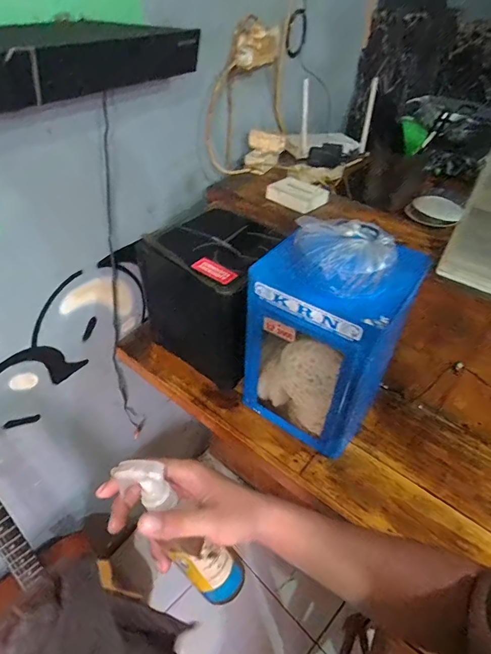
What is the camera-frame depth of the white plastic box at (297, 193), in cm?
91.5
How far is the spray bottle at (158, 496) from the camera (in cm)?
36.4
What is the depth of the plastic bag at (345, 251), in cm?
61.6
